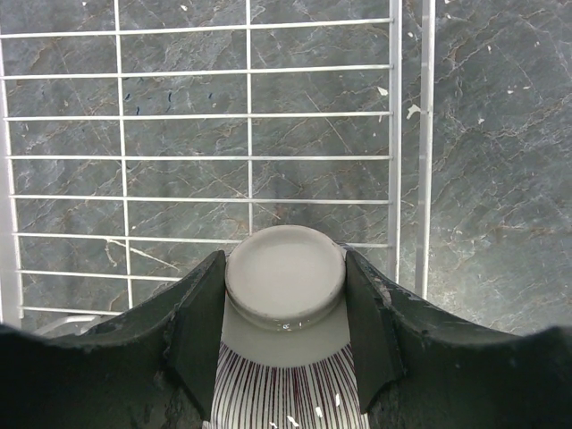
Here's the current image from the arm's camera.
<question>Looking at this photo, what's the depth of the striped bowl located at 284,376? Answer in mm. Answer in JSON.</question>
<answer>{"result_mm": 134}</answer>
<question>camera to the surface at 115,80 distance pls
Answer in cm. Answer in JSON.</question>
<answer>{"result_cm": 26.5}</answer>
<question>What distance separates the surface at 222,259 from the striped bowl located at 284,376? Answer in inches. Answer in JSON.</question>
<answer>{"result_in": 2.0}</answer>
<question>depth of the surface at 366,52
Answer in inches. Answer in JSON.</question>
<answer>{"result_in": 9.6}</answer>
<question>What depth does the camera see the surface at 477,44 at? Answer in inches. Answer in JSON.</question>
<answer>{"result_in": 9.2}</answer>
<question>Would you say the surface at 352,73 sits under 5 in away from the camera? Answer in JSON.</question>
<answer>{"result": false}</answer>
